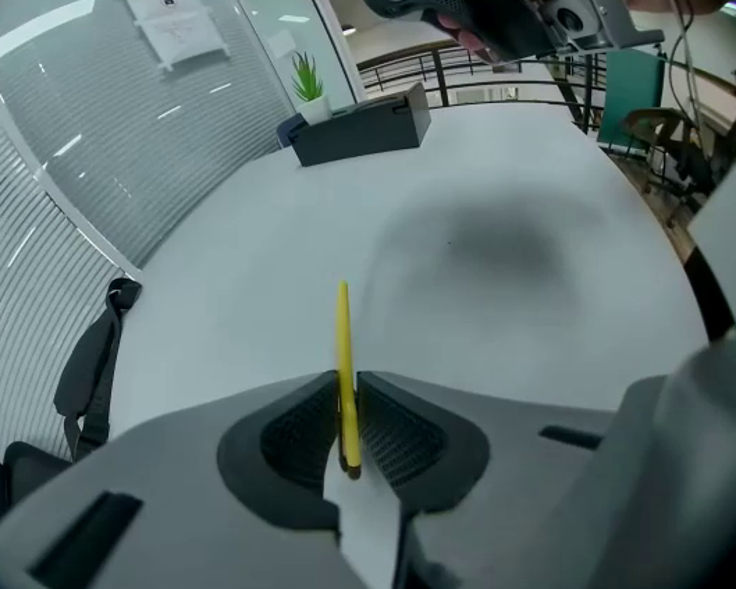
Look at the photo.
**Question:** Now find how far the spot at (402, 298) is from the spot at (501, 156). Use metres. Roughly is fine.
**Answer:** 0.23 m

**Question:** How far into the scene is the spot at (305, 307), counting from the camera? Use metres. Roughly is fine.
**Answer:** 0.17 m

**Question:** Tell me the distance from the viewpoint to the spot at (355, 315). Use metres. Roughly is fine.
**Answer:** 0.15 m

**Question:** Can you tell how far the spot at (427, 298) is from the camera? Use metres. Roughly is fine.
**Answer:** 0.14 m

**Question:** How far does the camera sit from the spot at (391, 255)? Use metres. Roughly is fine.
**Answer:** 0.17 m

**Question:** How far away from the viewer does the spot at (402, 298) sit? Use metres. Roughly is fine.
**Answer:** 0.15 m

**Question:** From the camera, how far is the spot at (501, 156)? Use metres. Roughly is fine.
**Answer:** 0.21 m

